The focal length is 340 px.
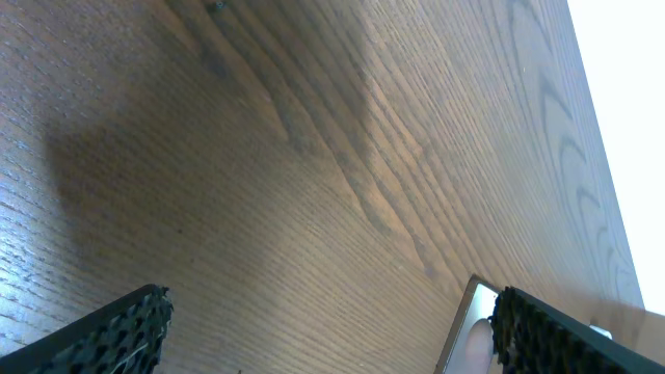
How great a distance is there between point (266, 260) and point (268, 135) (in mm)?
68

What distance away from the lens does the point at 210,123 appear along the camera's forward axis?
0.525ft

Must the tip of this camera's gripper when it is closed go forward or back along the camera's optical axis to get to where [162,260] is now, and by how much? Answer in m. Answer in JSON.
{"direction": "forward", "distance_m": 0.059}

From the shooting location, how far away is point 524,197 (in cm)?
36.6

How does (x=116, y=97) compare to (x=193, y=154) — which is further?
(x=193, y=154)

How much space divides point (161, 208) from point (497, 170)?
294 mm

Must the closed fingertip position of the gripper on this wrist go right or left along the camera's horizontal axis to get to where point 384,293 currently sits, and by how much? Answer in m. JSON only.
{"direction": "right", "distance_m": 0.038}

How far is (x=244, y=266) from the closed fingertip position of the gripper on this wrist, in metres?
0.10

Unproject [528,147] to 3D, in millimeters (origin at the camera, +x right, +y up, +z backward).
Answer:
(207, 43, -359)

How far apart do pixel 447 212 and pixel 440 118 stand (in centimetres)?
7.8

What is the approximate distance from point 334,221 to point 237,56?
10.9 centimetres

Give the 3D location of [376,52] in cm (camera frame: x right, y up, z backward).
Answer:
(2.7, 8.7, -21.6)

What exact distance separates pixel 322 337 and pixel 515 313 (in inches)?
6.11

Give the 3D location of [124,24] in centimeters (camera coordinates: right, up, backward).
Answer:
(-8.5, 6.6, -13.5)

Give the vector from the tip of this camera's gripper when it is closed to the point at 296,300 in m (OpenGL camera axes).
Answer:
(-0.022, -0.034, -0.107)

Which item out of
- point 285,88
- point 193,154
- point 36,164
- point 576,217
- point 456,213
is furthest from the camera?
point 576,217

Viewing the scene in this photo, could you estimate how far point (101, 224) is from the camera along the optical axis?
5.45 inches

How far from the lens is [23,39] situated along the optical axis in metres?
0.12

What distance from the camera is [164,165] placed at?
0.15m

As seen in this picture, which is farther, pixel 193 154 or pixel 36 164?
pixel 193 154

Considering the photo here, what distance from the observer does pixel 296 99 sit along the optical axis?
0.19 m

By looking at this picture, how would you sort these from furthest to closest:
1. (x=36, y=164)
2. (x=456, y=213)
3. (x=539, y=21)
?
(x=539, y=21)
(x=456, y=213)
(x=36, y=164)

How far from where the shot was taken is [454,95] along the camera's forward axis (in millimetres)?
270

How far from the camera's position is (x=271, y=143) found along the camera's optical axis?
18.0cm

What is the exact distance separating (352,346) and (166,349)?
12.4 cm

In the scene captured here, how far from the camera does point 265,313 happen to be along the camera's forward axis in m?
0.19

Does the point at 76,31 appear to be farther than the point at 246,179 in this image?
No
